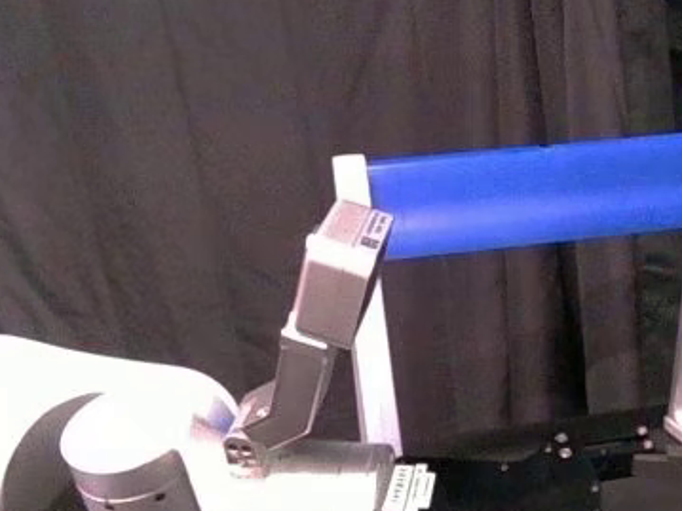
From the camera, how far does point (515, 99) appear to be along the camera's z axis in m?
1.003

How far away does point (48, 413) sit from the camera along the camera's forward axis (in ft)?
1.286

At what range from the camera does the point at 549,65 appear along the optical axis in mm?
937

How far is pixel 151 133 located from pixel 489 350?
636 mm

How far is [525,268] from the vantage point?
3.237 ft

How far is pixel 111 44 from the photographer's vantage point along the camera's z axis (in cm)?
124.7

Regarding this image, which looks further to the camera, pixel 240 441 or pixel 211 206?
pixel 211 206

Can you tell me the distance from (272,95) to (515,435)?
708 millimetres

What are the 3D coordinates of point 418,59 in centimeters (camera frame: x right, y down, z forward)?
(11.9, -29.2, 113.7)

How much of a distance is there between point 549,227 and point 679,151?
0.113 m

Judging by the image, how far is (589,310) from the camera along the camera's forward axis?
85.8 cm

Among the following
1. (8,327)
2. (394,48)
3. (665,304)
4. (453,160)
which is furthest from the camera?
(8,327)

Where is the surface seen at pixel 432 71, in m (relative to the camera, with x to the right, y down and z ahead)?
(0.138, -0.274, 1.127)

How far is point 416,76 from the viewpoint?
1.140m

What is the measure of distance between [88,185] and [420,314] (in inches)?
23.17

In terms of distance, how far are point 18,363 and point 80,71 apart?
94.8 centimetres

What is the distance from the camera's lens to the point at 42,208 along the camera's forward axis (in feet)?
4.295

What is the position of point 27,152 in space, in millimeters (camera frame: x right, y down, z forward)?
(-504, -164, 1303)

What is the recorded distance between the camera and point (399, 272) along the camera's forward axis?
3.658 ft

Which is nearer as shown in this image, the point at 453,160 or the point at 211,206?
the point at 453,160

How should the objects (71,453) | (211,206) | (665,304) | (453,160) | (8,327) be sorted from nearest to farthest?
(71,453) → (453,160) → (665,304) → (211,206) → (8,327)

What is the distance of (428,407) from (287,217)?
0.372 metres

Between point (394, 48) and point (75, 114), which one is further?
point (75, 114)
